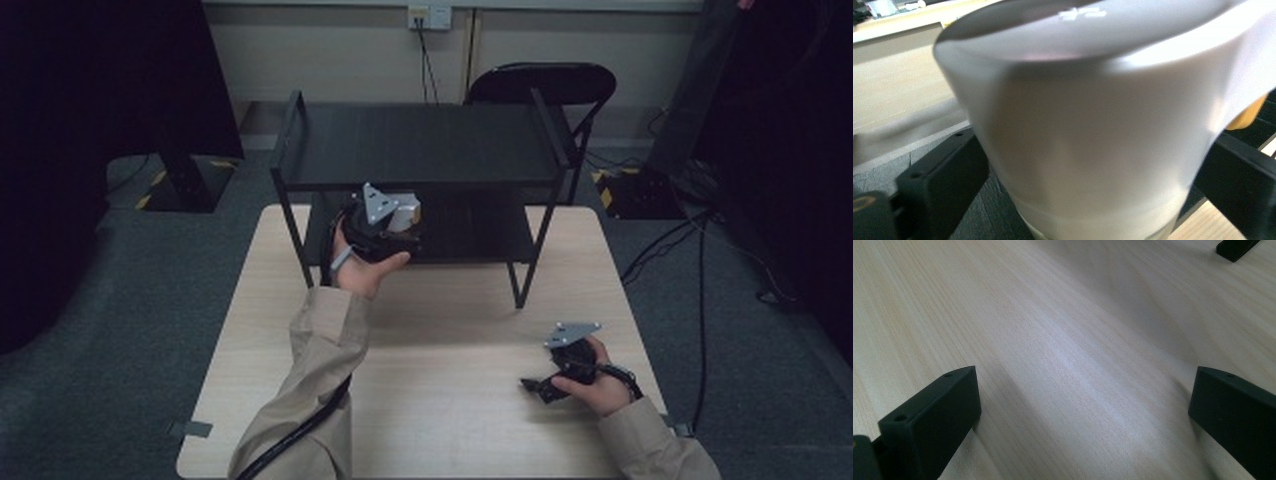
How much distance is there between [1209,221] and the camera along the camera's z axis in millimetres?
233
